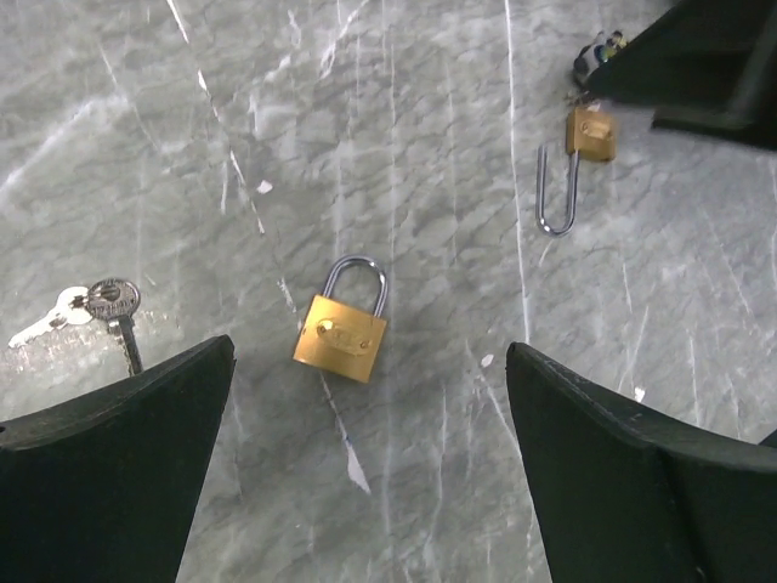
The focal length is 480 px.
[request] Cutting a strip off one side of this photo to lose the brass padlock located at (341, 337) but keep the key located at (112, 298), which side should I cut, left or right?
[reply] Right
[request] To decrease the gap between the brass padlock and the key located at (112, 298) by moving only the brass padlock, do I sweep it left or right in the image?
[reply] Left
